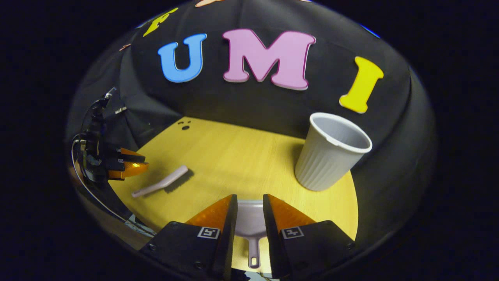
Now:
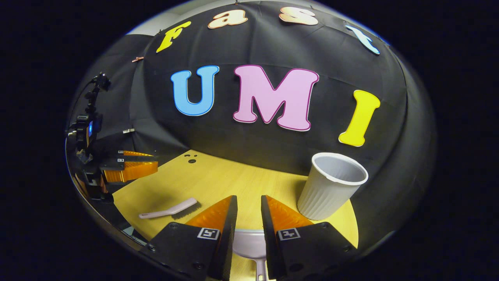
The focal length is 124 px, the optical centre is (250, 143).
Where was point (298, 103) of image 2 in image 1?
[293, 61]
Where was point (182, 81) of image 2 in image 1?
[169, 52]
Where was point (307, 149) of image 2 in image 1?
[304, 110]
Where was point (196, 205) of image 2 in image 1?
[188, 174]
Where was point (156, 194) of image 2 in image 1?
[151, 168]
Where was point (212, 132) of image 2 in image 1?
[203, 96]
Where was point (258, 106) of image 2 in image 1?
[250, 64]
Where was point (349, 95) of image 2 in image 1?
[350, 61]
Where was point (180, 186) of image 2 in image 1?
[173, 156]
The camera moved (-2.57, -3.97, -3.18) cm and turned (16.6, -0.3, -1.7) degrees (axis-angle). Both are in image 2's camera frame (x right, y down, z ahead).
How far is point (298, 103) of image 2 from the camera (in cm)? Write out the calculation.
Match in image 1: (293, 61)
Lens distortion: too large to triangulate
Depth by eye: about 46.3 cm
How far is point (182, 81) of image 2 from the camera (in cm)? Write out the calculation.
Match in image 1: (169, 52)
Lens distortion: too large to triangulate
Depth by eye: about 53.7 cm
